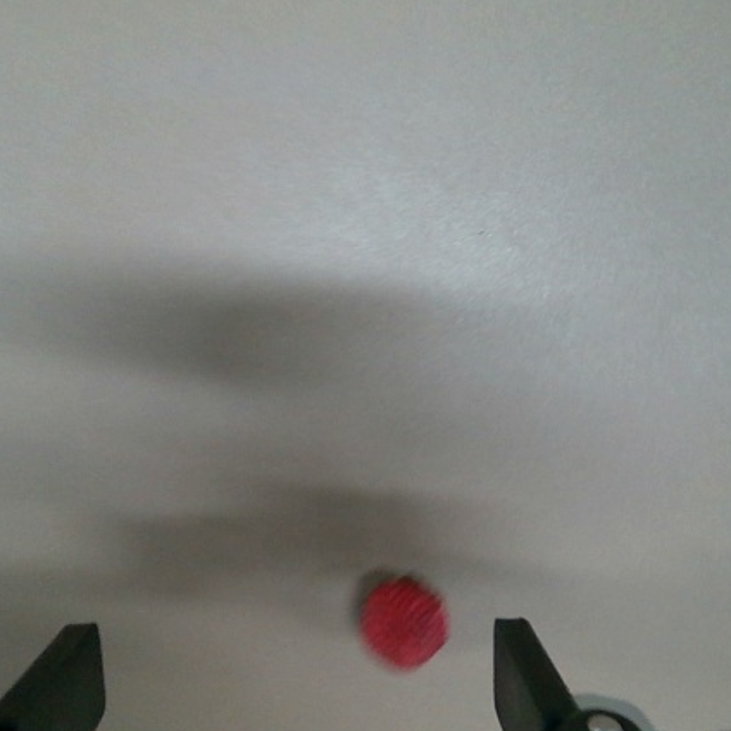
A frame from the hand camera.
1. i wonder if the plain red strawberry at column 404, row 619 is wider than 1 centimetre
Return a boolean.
true
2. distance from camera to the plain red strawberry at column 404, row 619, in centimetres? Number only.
23.7
